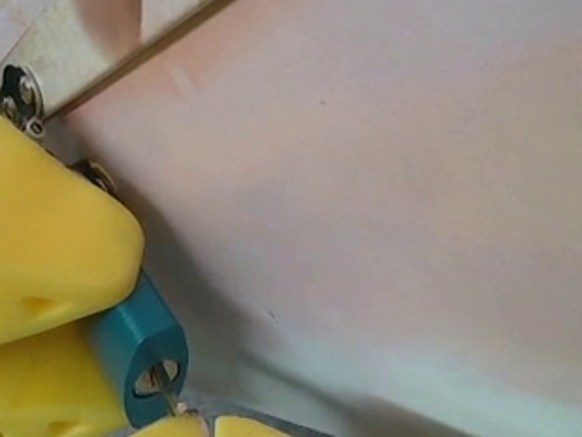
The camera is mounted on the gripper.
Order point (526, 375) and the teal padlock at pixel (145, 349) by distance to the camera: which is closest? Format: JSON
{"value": "point (526, 375)"}
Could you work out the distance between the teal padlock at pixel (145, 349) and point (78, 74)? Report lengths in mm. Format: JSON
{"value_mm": 43}
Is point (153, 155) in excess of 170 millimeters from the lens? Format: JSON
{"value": false}
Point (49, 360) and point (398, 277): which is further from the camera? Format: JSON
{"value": "point (49, 360)"}
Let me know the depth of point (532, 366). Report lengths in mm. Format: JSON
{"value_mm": 78}
